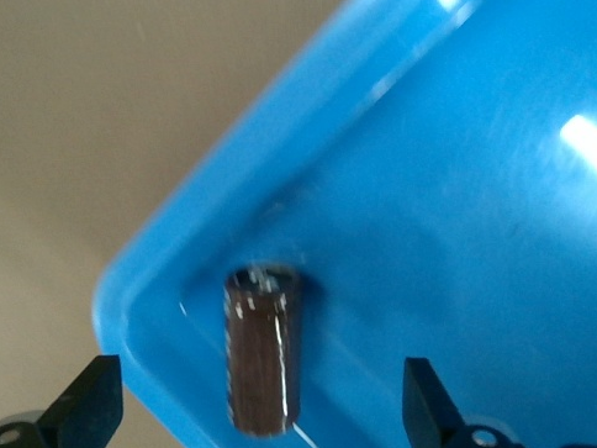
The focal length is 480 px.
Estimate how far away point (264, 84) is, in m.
0.17
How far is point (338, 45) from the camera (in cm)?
13.4
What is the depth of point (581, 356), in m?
0.17
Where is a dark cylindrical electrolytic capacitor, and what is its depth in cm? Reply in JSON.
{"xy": [260, 352], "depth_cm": 16.3}
